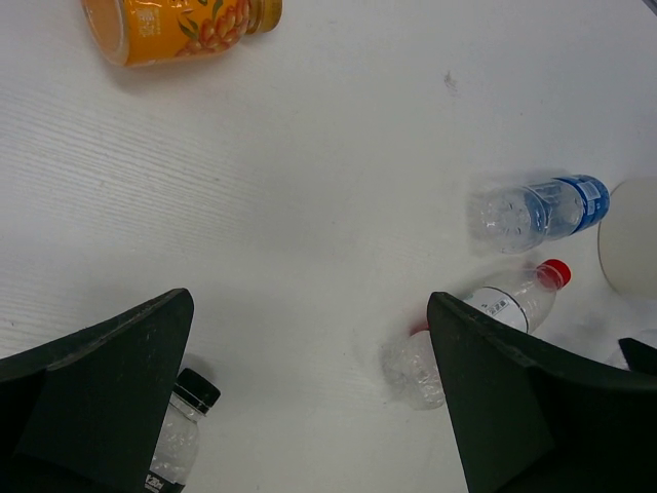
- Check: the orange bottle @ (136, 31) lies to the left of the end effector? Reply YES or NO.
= YES
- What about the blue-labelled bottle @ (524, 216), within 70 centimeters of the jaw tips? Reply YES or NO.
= YES
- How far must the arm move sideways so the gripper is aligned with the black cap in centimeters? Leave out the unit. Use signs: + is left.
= +8.3
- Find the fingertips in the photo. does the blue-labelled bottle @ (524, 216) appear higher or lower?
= higher
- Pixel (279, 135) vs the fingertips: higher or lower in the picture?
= higher
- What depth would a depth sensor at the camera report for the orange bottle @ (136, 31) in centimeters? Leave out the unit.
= 20.9
